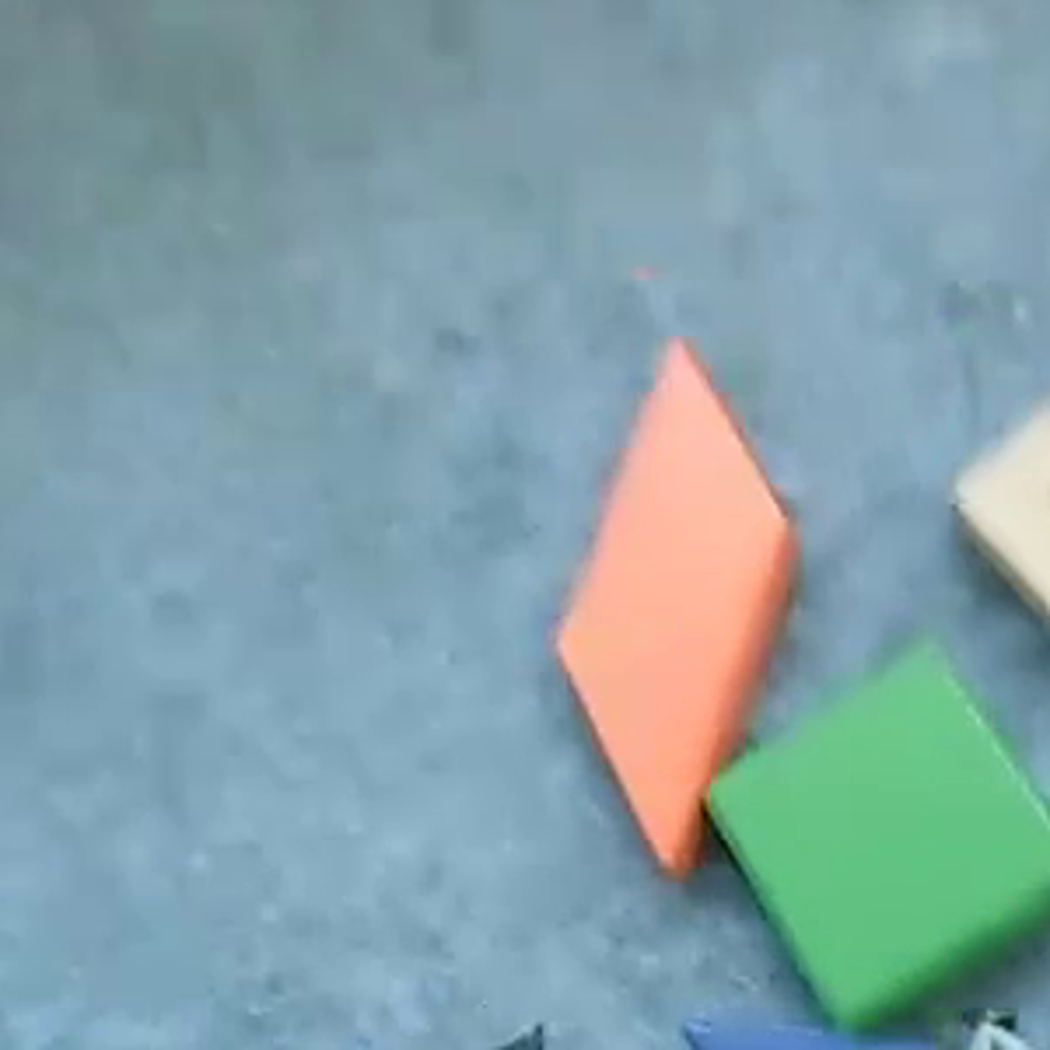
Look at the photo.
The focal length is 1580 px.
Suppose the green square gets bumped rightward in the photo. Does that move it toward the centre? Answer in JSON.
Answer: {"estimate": "no"}
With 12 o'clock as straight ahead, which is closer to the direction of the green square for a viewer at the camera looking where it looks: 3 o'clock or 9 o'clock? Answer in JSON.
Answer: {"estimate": "3 o'clock"}
